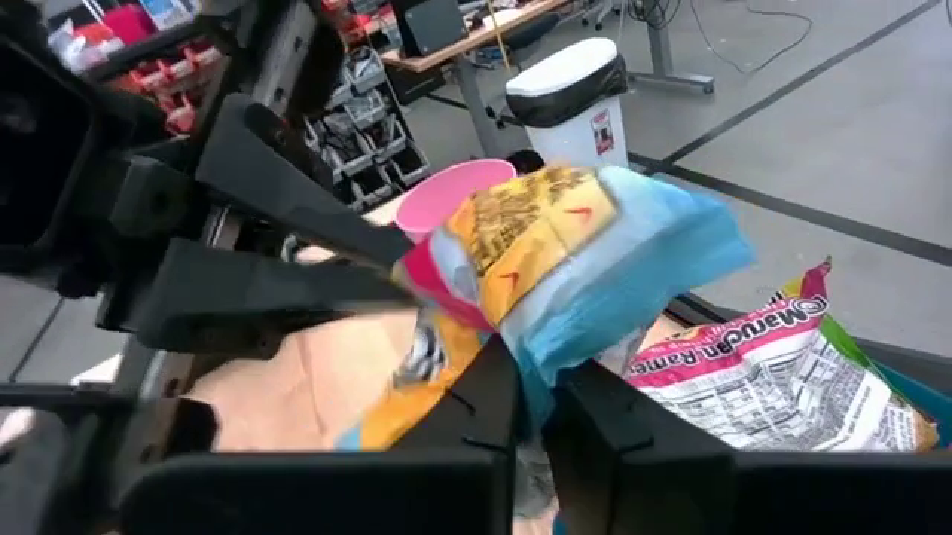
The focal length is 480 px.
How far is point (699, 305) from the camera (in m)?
0.372
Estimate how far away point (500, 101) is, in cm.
292.3
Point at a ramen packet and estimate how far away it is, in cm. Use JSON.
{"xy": [557, 262], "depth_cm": 9.0}
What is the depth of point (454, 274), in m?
0.108
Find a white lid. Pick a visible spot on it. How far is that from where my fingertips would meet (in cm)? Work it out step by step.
Where the fingertips would meet: at (525, 352), depth: about 10.9 cm
White lid: at (589, 54), depth: about 182.6 cm
Ahead = object depth - fingertip depth = 182.6 - 10.9 = 171.7 cm
Right of the fingertips: about 41.3 cm
Down from the fingertips: about -83.8 cm
Distance = sqrt(ahead^2 + right^2 + down^2) = sqrt(171.7^2 + 41.3^2 + (-83.8)^2) = 195.5 cm
